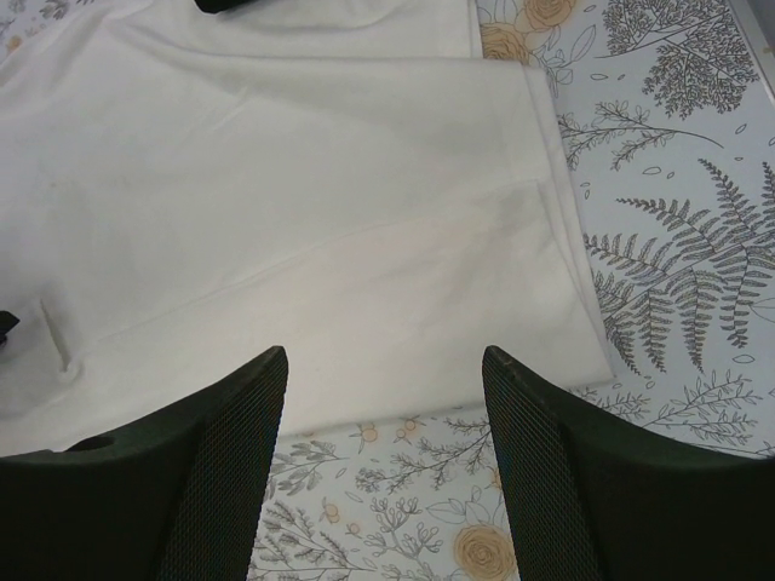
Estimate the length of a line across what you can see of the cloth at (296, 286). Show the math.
Actual span ≈ 25.7 cm
Opposite edges: (281, 58), (306, 430)
Apparent span = sqrt((306 - 281)^2 + (430 - 58)^2) = 373 px
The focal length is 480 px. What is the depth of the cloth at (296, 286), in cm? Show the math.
Distance from the camera = focal length * actual span / apparent span = 480 * 25.7 / 373 = 33.1 cm
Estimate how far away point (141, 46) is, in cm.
35.9
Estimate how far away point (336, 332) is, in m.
0.321
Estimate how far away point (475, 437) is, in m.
0.295
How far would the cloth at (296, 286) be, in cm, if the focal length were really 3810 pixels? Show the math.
Distance from the camera = focal length * actual span / apparent span = 3810 * 25.7 / 373 = 262.5 cm
